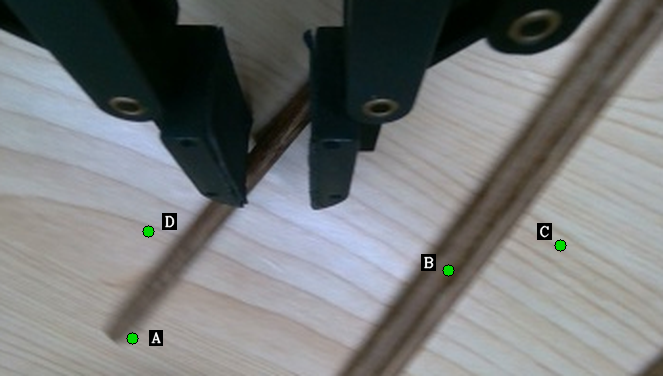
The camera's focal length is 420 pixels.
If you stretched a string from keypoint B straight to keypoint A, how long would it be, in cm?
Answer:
10.5 centimeters
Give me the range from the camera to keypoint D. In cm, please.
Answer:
12.2 centimeters
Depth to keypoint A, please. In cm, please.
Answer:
13.6 centimeters
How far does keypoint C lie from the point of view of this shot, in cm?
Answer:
12.4 centimeters
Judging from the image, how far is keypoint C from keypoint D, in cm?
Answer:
12.2 centimeters
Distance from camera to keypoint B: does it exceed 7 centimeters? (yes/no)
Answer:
yes
